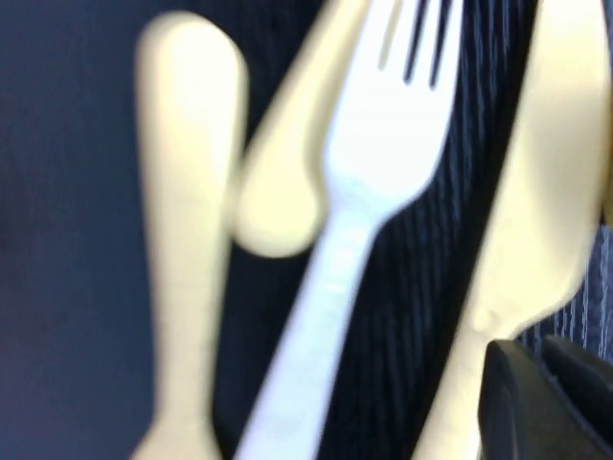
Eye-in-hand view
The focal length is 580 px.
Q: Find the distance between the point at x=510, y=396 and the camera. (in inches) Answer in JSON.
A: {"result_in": 3.5}
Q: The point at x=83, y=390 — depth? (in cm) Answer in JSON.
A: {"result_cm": 17.9}
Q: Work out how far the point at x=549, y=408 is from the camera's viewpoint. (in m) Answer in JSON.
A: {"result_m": 0.083}
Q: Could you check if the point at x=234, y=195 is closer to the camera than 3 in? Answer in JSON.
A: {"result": false}
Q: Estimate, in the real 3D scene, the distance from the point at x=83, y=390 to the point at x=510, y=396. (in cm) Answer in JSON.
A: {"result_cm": 13.5}
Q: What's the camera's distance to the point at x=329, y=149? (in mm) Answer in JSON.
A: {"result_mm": 153}
